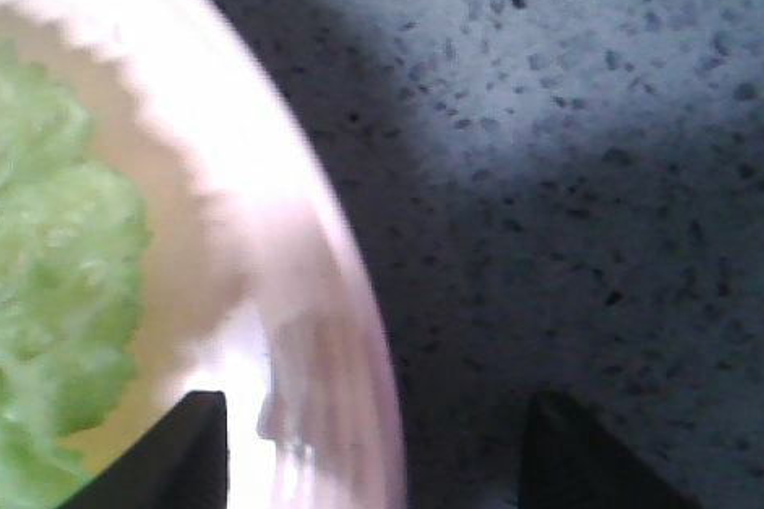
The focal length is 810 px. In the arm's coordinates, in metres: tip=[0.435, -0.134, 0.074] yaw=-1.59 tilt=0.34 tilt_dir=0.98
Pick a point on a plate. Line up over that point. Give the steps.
Plate: at (260, 307)
Where the gripper would land: (381, 452)
Gap right in the picture ≈ -0.023 m
Gap up in the picture ≈ 0.018 m
Picture right, in the arm's axes = (cos(yaw), sin(yaw)) = (cos(-1.59), sin(-1.59)) = (-0.019, -1.000)
Picture up, in the arm's axes = (-sin(yaw), cos(yaw)) = (1.000, -0.019)
Move = gap right × picture right + gap up × picture up = -0.023 × (-0.019, -1.000) + 0.018 × (1.000, -0.019) = (0.018, 0.023) m
Goal = tip + move = (0.435, -0.134) + (0.018, 0.023) = (0.453, -0.111) m
Length of the move = √(0.018² + 0.023²) = 0.029 m
Lined up already (within 0.02 m)? 0.029 ≥ 0.02, so no
